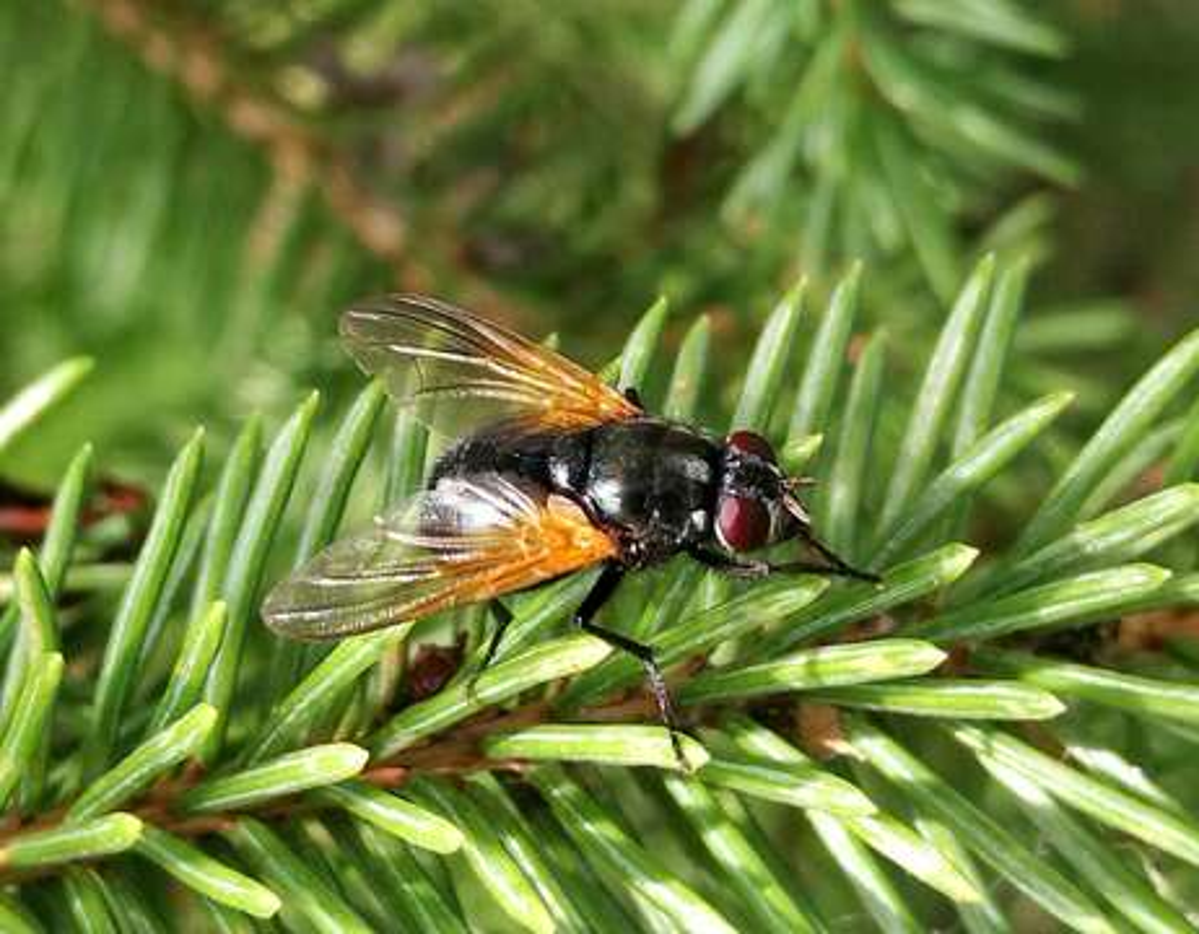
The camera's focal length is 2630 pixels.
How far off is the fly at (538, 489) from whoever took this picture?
2.6 inches
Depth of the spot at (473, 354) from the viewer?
2.9 inches
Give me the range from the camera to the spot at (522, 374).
2.8 inches
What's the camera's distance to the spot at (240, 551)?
2.3 inches
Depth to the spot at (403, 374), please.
2.8 inches
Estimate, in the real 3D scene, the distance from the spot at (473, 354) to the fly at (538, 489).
0.3 inches
